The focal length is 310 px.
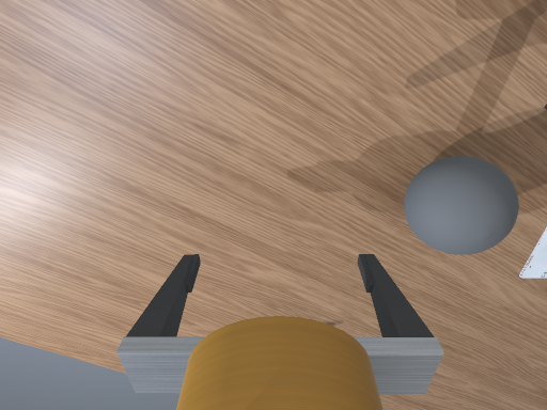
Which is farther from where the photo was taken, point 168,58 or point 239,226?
point 239,226

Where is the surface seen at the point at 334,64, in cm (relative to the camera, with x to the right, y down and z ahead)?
(3.9, -8.9, 19.8)

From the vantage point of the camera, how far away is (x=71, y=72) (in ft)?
0.651

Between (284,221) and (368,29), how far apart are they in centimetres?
14.7

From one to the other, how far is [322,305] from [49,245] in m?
0.252

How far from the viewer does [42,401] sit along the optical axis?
1.655m

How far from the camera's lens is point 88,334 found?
33.0 centimetres

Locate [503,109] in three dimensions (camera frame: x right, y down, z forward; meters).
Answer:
(0.157, -0.065, 0.214)

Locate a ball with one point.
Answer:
[460, 205]

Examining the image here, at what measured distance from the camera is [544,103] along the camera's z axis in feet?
0.697

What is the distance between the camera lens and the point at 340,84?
0.205 m

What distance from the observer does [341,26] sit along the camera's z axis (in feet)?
0.615

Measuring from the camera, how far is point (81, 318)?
31.7 centimetres

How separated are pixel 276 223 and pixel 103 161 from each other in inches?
5.46

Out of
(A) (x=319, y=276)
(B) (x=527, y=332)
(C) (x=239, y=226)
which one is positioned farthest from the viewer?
(B) (x=527, y=332)

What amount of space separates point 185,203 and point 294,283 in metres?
0.126

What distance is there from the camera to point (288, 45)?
7.57 inches

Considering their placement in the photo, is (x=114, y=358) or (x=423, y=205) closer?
(x=423, y=205)
